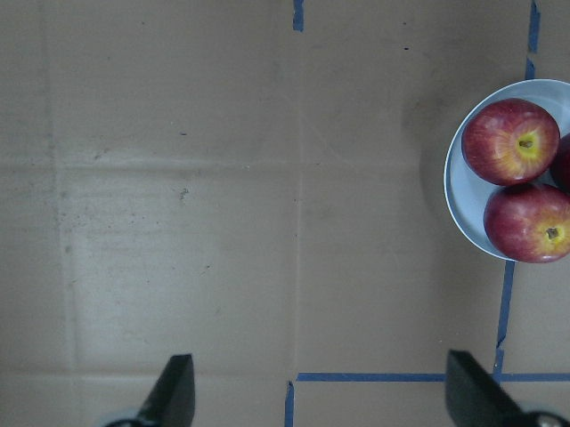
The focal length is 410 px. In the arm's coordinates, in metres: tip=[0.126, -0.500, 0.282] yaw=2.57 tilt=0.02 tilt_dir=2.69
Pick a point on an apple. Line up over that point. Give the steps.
Apple: pixel (511, 138)
Where the gripper would land: (294, 242)
Gap right in the image ~ 0.188 m
Gap up in the image ~ 0.098 m
Image right, in the arm's axes = (cos(yaw), sin(yaw)) = (cos(2.57), sin(2.57)) = (-0.841, 0.541)
Image up, in the arm's axes = (-sin(yaw), cos(yaw)) = (-0.541, -0.841)
Move = gap right * image right + gap up * image up = 0.188 * (-0.841, 0.541) + 0.098 * (-0.541, -0.841) = (-0.211, 0.019) m
New position = tip + move = (0.126, -0.500) + (-0.211, 0.019) = (-0.085, -0.481) m
Distance to move = sqrt((-0.211)**2 + 0.019**2) = 0.212 m
Lined up to begin with (within 0.02 m)? 0.212 >= 0.02, so no
